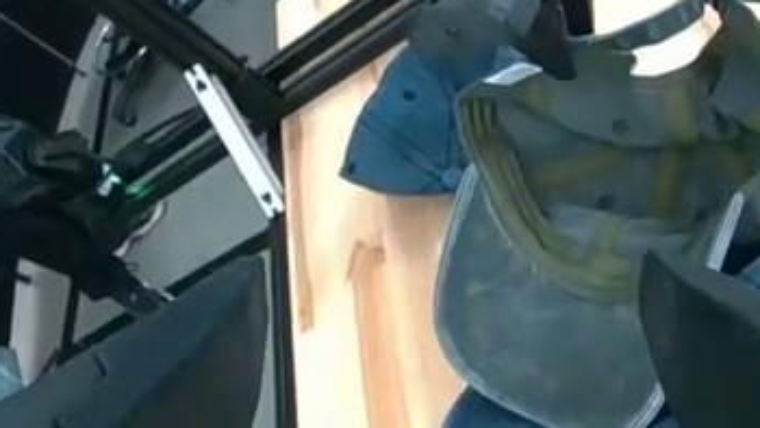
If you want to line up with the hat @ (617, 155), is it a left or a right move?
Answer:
right
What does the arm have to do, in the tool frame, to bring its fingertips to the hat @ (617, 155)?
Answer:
right: 0.117 m, down: 0.083 m, forward: 0.300 m
